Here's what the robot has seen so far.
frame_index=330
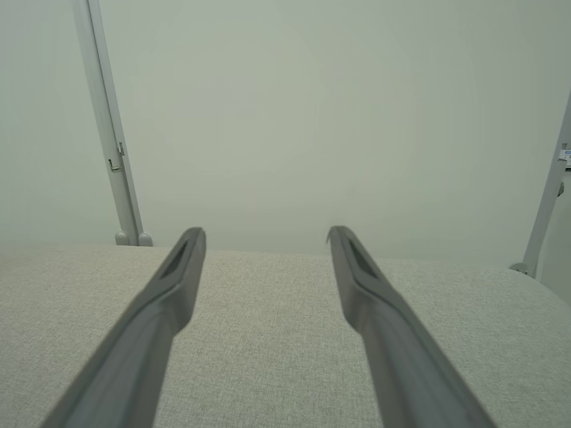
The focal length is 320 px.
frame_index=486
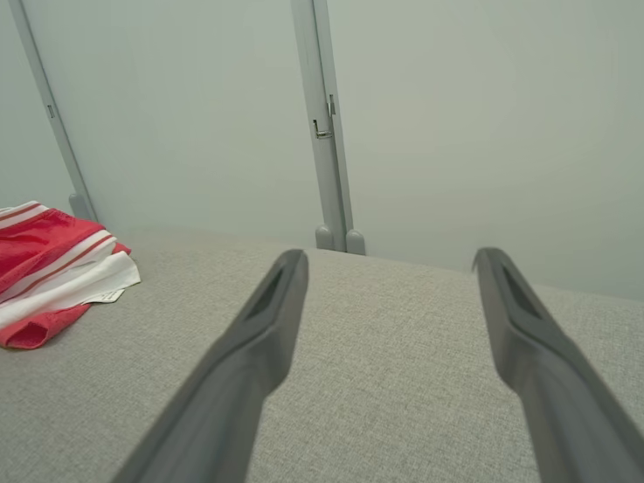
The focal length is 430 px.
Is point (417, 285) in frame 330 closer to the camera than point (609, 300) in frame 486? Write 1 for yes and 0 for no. 0
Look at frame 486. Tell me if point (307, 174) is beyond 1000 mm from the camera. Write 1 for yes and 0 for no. 0
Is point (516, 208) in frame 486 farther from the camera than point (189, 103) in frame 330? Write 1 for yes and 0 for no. 0
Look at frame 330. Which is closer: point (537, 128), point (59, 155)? point (537, 128)
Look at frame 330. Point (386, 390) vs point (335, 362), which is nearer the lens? point (386, 390)
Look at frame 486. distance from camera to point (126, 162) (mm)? 1116 mm
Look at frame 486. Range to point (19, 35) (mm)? 1109 mm
